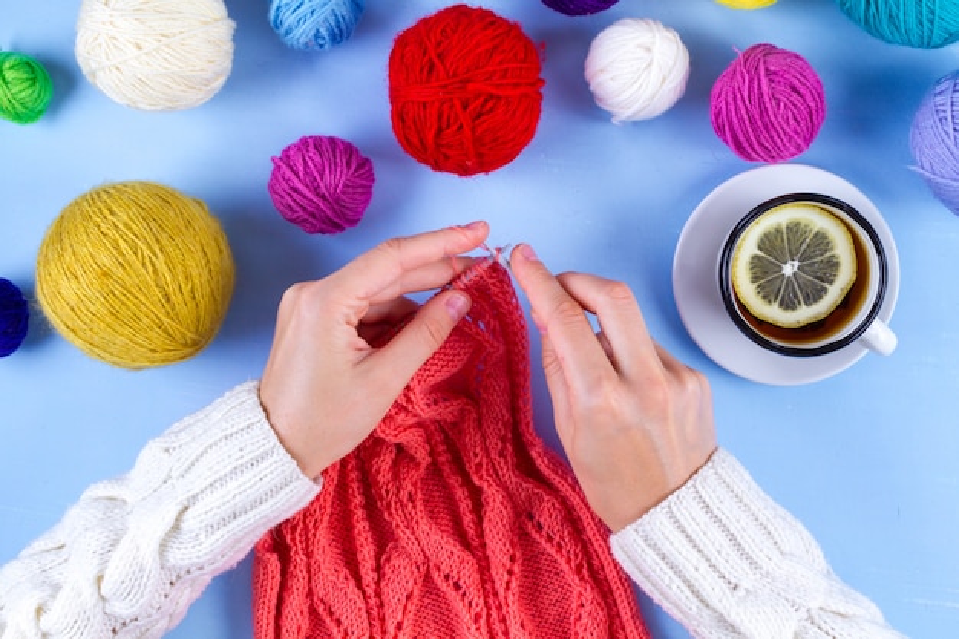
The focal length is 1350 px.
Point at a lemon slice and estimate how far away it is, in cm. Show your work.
Pixel: (794, 265)
Edges: (745, 305), (844, 224)
Size in pixels = √((844 - 745)² + (305 - 224)²) = 128 px
True size ≈ 7.1 cm
Distance = focal length × true size / size in pixels = 1350 × 7.1 / 128 = 74.9 cm
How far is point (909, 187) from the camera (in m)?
0.804
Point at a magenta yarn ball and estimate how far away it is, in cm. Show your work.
Pixel: (768, 104)
Edges: (746, 160), (788, 51)
Size in pixels = √((788 - 746)² + (160 - 51)²) = 117 px
True size ≈ 6.4 cm
Distance = focal length × true size / size in pixels = 1350 × 6.4 / 117 = 73.8 cm
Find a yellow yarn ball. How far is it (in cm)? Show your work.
Pixel: (135, 275)
Edges: (37, 258), (232, 293)
Size in pixels = √((232 - 37)² + (293 - 258)²) = 198 px
True size ≈ 10.6 cm
Distance = focal length × true size / size in pixels = 1350 × 10.6 / 198 = 72.3 cm
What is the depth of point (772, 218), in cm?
74.0
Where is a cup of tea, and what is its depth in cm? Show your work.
Pixel: (806, 278)
Edges: (731, 230), (896, 340)
Size in pixels = √((896 - 731)² + (340 - 230)²) = 198 px
True size ≈ 10.9 cm
Distance = focal length × true size / size in pixels = 1350 × 10.9 / 198 = 74.3 cm
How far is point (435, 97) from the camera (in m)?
0.726
